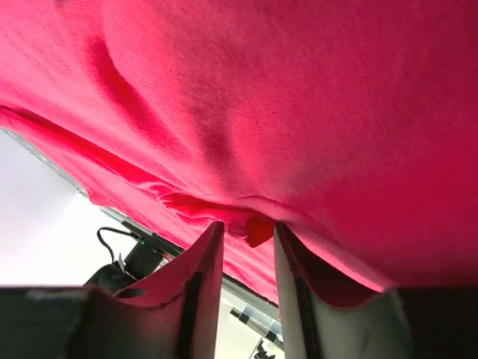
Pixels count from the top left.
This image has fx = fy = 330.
The left/right gap between the gripper fingers and the crimson cloth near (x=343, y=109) measures 1.8 cm right.
